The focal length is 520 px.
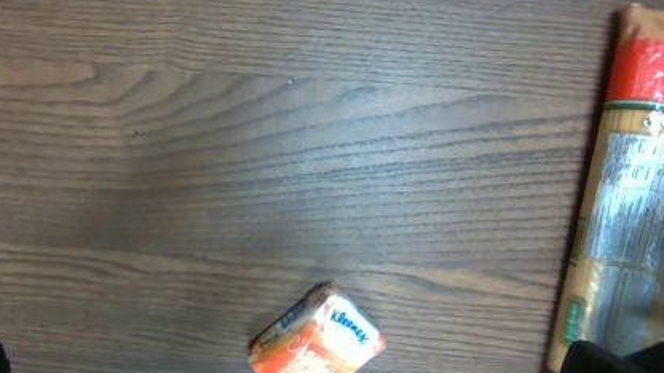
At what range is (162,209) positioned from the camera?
33.8cm

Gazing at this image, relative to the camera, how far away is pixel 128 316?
1.104 ft

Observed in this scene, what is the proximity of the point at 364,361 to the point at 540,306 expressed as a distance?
132mm

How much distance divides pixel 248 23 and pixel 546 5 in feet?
0.66

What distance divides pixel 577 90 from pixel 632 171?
6.4 cm

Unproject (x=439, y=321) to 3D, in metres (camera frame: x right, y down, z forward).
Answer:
(0.072, 0.092, 0.363)

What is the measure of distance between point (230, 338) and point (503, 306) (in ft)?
0.62

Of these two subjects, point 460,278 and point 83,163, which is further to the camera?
point 460,278

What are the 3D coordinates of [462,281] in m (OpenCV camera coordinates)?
(0.087, 0.065, 0.364)

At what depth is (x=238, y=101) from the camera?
0.34 meters

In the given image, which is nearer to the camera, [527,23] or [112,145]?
[112,145]

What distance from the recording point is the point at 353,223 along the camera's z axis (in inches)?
13.92

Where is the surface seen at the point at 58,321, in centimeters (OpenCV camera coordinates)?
(-18.5, 9.1, 33.1)

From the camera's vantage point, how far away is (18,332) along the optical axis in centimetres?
32.8

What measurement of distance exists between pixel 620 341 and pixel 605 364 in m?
0.31

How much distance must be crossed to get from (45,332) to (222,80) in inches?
8.20

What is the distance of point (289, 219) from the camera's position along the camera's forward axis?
0.35 metres

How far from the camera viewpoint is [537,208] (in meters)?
0.37

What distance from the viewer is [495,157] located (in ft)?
1.20

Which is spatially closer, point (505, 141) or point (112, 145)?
point (112, 145)

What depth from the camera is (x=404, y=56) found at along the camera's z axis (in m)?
0.35
